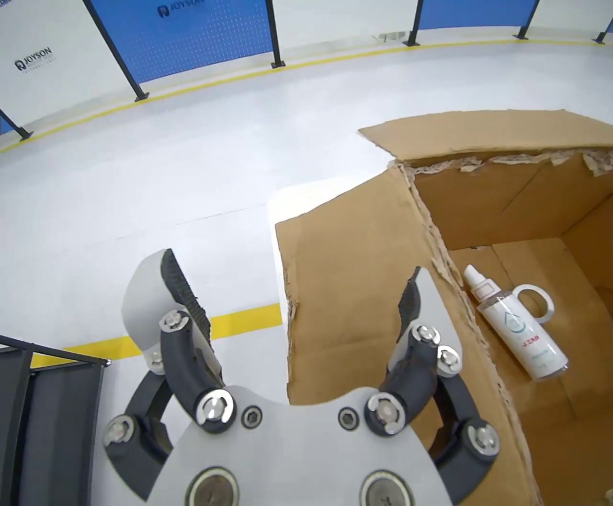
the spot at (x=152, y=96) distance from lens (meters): 2.2
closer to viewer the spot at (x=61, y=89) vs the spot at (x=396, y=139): spot at (x=396, y=139)
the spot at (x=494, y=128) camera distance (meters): 0.2
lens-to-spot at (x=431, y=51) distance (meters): 2.2
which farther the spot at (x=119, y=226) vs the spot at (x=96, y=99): spot at (x=96, y=99)
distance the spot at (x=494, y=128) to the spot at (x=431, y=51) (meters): 3.1
